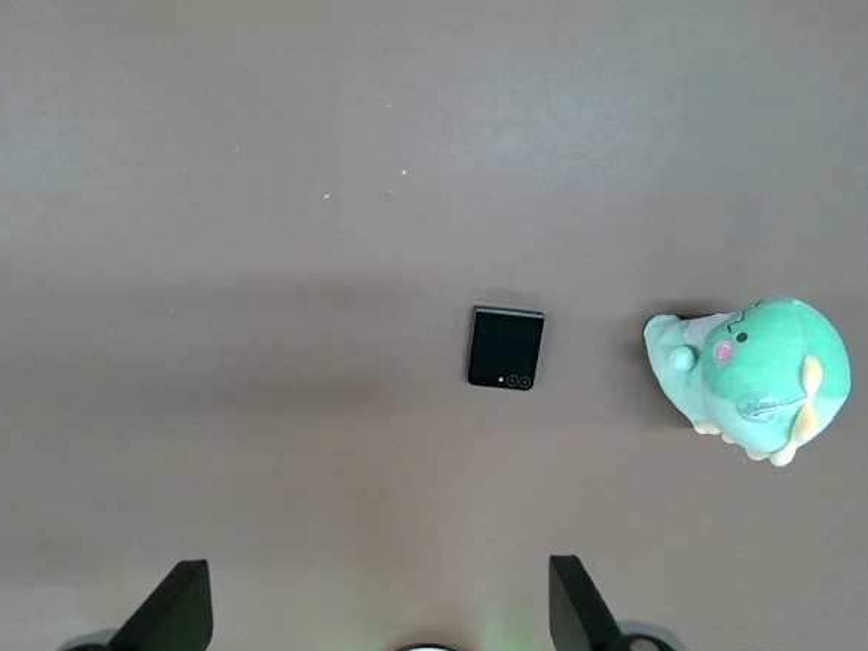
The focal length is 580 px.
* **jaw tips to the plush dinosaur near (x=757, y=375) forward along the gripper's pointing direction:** 10.8 inches
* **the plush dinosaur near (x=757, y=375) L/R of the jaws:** Right
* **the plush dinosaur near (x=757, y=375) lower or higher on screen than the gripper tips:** Higher
